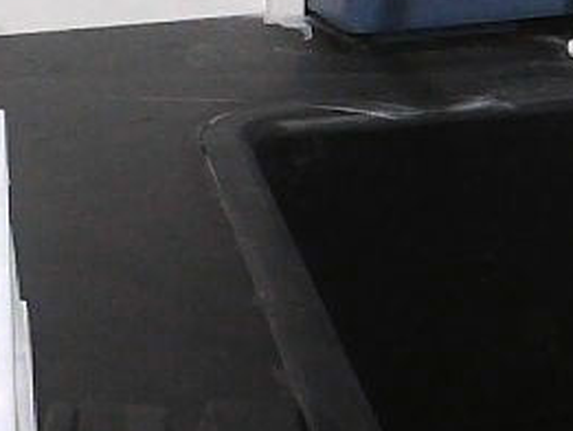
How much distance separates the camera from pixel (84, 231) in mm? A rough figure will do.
The camera's distance to pixel (84, 231) comes out to 527 mm.
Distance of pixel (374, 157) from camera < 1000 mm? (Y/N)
Y
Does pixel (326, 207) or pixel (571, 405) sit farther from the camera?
From the camera's viewpoint, the farther of pixel (326, 207) and pixel (571, 405) is pixel (571, 405).
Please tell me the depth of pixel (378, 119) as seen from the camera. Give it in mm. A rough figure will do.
Pixel (378, 119) lies at roughly 618 mm from the camera.
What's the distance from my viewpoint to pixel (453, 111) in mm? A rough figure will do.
Pixel (453, 111) has a depth from the camera of 618 mm.
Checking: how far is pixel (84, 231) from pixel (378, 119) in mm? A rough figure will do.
As the crow flies, pixel (84, 231) to pixel (378, 119) is 186 mm.
